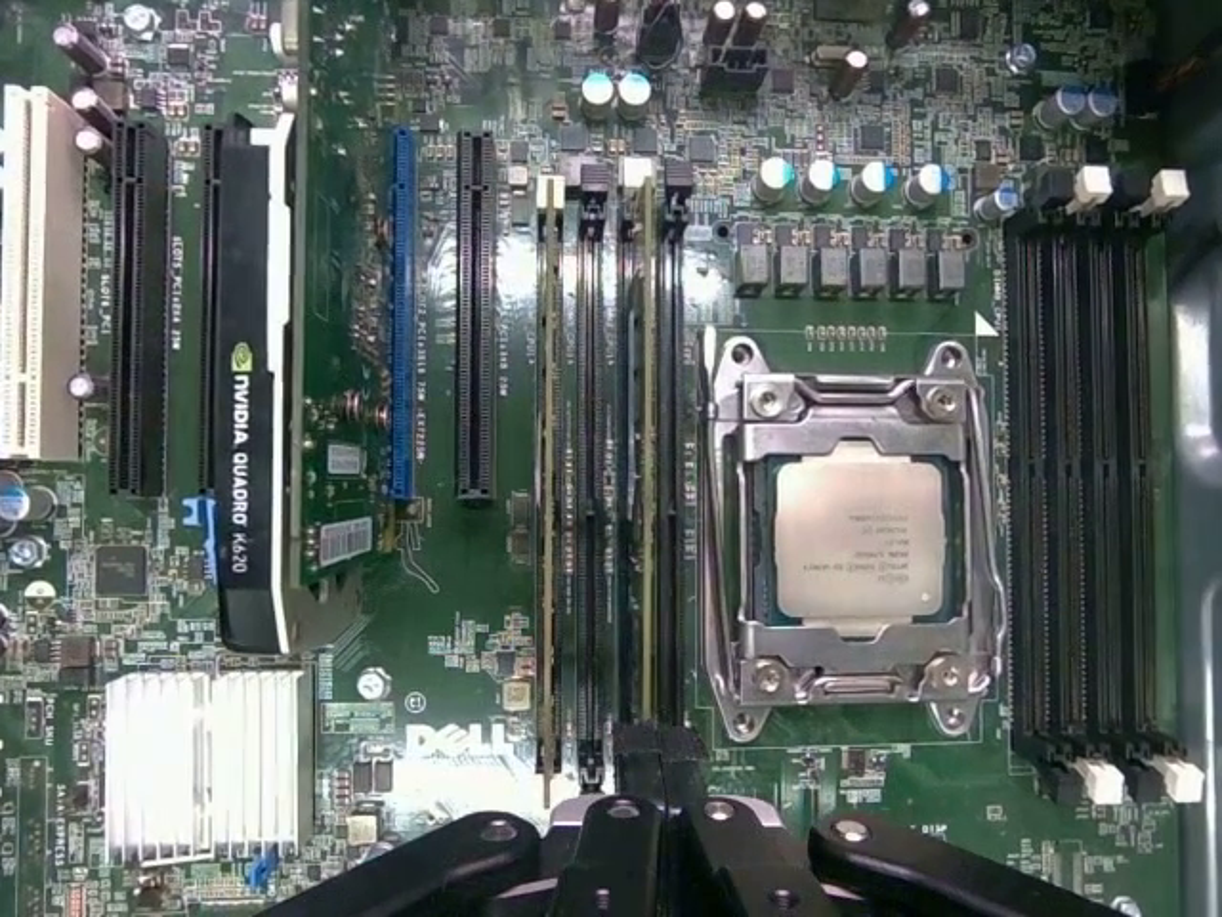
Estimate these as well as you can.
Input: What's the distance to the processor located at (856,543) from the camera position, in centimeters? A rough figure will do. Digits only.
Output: 19
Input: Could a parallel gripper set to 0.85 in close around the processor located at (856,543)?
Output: No
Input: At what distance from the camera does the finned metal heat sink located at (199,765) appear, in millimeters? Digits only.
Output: 173
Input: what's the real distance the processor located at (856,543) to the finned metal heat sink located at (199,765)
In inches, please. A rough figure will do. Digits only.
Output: 6
